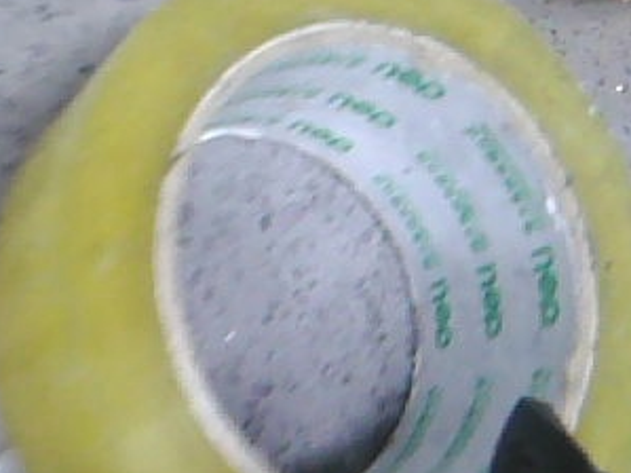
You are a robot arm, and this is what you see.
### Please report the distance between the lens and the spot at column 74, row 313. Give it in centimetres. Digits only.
13.5

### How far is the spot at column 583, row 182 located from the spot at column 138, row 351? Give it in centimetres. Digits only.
8.9

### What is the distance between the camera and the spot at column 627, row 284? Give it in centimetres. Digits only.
18.7

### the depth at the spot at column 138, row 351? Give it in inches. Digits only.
5.3

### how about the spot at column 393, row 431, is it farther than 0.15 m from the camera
yep

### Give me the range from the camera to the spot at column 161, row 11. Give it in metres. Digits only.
0.153

